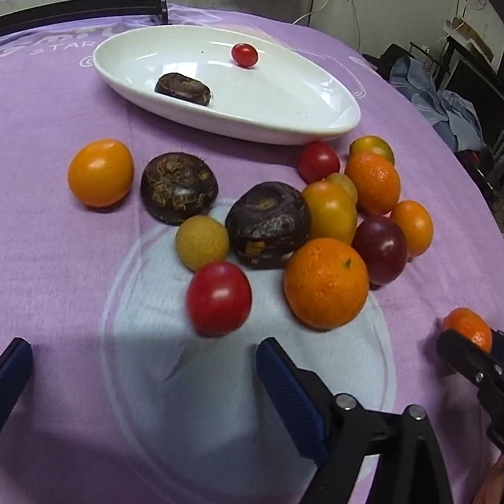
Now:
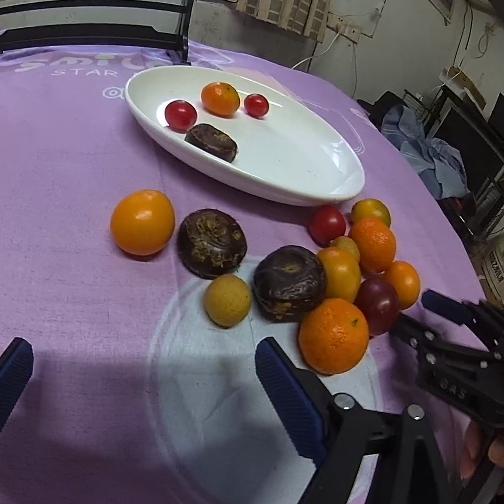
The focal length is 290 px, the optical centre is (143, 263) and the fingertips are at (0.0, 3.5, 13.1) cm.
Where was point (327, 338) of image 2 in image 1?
[313, 283]
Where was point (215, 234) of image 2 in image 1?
[177, 176]
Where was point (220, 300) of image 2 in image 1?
[185, 245]
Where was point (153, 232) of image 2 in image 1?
[108, 180]
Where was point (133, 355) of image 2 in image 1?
[89, 308]
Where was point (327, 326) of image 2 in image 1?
[312, 267]
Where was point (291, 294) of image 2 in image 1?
[263, 232]
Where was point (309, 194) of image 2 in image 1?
[291, 129]
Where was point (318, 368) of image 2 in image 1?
[308, 321]
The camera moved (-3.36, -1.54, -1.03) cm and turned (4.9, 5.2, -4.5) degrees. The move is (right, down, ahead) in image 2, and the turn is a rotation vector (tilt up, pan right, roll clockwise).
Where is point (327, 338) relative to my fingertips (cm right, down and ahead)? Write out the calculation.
In image 1: (313, 283)
Lens distortion: too large to triangulate
Depth ~ 12.3 cm
Right of the camera ~ 9.5 cm
Down from the camera ~ 3.9 cm
Offset = (right, down, depth) - fingertips = (9.5, 3.9, 12.3) - (0.0, 3.5, 13.1) = (9.5, 0.4, -0.8) cm
If I closed now, would that point be between the fingertips? no
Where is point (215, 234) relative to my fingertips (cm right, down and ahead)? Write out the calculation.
In image 1: (177, 176)
Lens distortion: small
Without the rotation = (177, 176) rotated by (-4.9, -5.2, 4.5) degrees = (156, 205)
Shift in x = 156 - 215 = -59 px
Pixels from centre = 156 - 143 = 13 px
Depth = (focal length * move right - pixels from centre * move ahead) / shift = (290 * (-3.36) - 13 * (-1.03)) / (-59) = (-974.4 - (-13.39)) / (-59) = -961.01 / (-59) = 16.3 cm
Right of the camera ~ 4.2 cm
Down from the camera ~ -1.7 cm
Offset = (right, down, depth) - fingertips = (4.2, -1.7, 16.3) - (0.0, 3.5, 13.1) = (4.2, -5.2, 3.2) cm
If I closed now, would that point be between the fingertips? no
